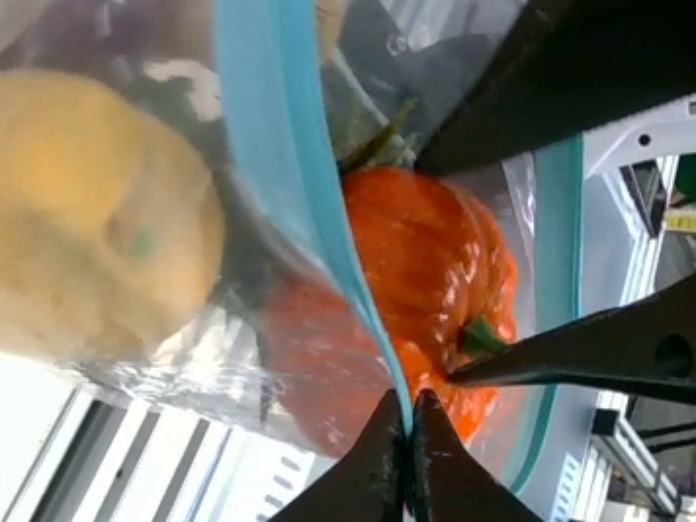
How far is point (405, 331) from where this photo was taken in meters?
0.172

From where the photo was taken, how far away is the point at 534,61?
16.1 centimetres

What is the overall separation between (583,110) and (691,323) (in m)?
0.060

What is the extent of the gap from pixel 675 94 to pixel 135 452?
0.290 metres

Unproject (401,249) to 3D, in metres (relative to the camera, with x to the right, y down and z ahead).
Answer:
(0.012, -0.003, 0.174)

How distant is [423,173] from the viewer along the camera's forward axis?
18.7 centimetres

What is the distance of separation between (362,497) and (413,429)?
3.3 cm

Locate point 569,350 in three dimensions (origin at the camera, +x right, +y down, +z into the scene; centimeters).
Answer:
(4.5, 1.8, 15.1)

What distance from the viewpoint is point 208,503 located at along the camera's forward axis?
389 mm

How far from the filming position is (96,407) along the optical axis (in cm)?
34.8

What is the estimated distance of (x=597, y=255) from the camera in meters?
0.787

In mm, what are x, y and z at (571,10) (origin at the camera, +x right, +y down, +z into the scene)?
(45, -50, 151)

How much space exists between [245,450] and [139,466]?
64mm

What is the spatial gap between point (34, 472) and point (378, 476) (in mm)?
269

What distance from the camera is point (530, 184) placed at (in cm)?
20.5

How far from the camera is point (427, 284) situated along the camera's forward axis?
174mm

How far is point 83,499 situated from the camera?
340 millimetres
